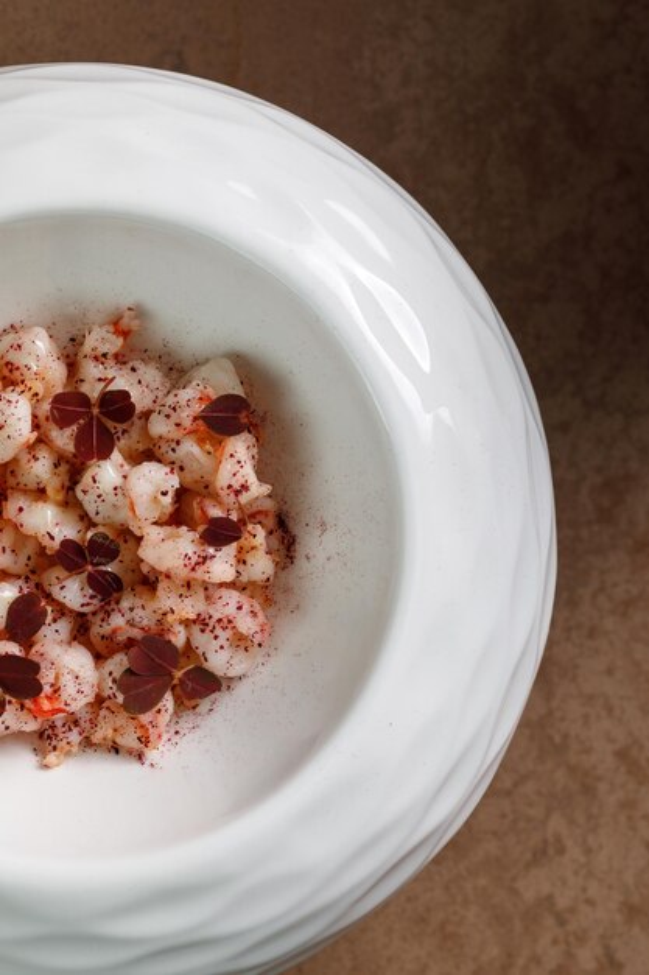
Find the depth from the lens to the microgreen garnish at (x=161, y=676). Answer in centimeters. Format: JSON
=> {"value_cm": 54.4}
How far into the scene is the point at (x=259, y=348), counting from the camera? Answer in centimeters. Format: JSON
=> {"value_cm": 55.0}
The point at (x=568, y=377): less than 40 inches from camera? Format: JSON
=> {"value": true}
